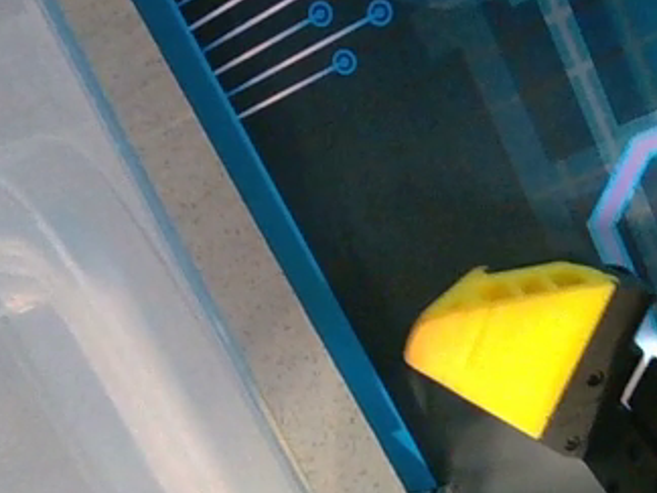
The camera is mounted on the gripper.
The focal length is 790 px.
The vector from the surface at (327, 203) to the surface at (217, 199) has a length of 4.3 inches.
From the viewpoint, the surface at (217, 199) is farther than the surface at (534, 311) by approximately 12.2 inches.
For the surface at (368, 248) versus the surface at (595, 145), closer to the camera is the surface at (595, 145).
